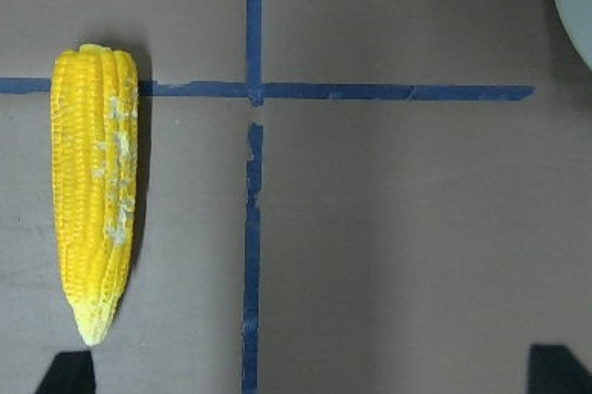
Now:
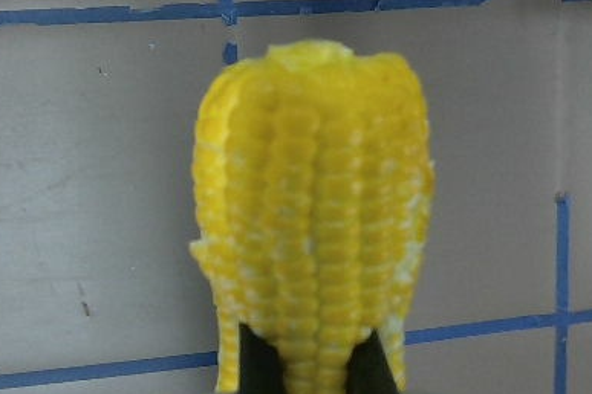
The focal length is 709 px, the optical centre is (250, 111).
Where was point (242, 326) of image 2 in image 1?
moved
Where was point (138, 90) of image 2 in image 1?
[160, 165]
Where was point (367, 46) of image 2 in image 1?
[401, 134]
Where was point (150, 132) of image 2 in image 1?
[170, 207]
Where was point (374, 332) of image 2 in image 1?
moved
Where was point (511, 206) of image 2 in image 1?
[544, 313]
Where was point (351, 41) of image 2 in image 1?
[380, 129]
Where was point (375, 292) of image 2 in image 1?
moved
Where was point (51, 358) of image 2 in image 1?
out of view
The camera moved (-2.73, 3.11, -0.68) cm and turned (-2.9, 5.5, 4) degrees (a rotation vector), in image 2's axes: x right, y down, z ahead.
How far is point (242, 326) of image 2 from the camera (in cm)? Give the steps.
Match in image 1: it moved, so can't triangulate
Estimated depth ≈ 14.6 cm
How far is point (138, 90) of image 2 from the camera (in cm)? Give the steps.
Match in image 1: (160, 165)
Lens distortion: small
With the camera's turn undone = (160, 165) rotated by (2.9, -5.5, -4) degrees = (93, 138)
Parallax in y = 138 - 90 = 48 px
Pixels from centre = 138 - 111 = 27 px
Depth = (focal length · move down - pixels from centre · move ahead) / parallax = (709 · 3.11 - 27 · (-0.68)) / 48 = (2204.99 - (-18.36)) / 48 = 2223.35 / 48 = 46.3 cm
